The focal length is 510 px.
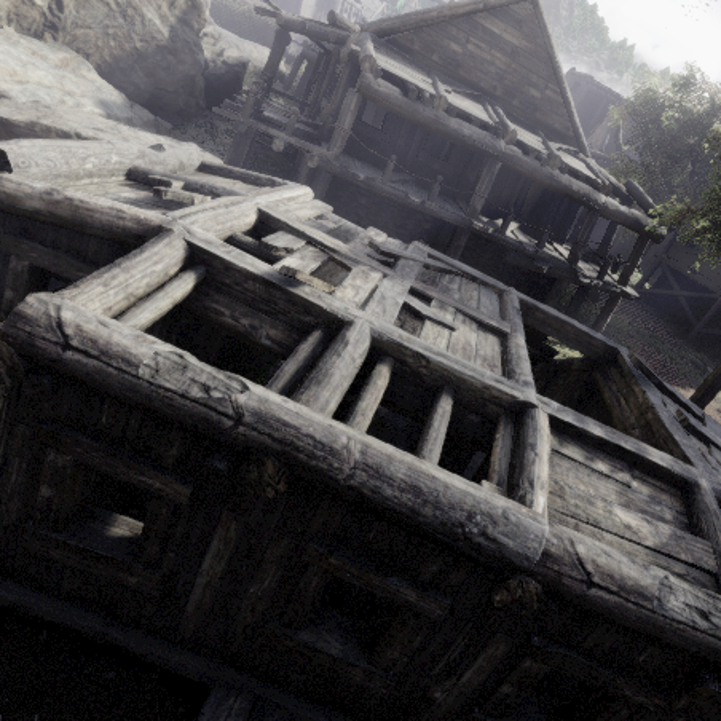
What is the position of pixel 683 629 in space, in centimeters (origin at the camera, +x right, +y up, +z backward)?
(259, -215, -369)

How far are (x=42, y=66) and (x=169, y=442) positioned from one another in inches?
536

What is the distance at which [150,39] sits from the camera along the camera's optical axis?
1879 centimetres

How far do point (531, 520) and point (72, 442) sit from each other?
12.4 feet

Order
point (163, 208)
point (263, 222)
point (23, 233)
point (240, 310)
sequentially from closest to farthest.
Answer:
point (240, 310)
point (23, 233)
point (163, 208)
point (263, 222)

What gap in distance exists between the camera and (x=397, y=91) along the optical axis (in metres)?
14.6

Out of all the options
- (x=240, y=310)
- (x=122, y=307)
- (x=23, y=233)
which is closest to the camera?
(x=122, y=307)

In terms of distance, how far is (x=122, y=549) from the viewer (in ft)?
15.7

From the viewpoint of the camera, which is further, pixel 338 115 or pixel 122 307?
pixel 338 115

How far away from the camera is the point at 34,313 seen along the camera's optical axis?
408cm

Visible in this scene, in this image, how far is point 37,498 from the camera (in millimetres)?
4624

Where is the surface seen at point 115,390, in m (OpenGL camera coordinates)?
(-1.81, -0.24, -4.00)

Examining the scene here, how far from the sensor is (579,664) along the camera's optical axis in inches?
159

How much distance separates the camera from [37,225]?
20.8 feet

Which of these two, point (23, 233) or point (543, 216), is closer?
point (23, 233)

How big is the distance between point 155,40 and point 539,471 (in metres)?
20.2

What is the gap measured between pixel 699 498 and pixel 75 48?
20.7m

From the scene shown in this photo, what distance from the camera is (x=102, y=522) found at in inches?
197

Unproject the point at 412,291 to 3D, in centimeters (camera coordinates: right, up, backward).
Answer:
(80, 100, -767)

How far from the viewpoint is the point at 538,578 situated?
383 cm

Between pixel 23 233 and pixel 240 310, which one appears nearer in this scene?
pixel 240 310

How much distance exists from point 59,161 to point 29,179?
81 centimetres

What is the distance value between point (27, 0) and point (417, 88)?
33.8ft
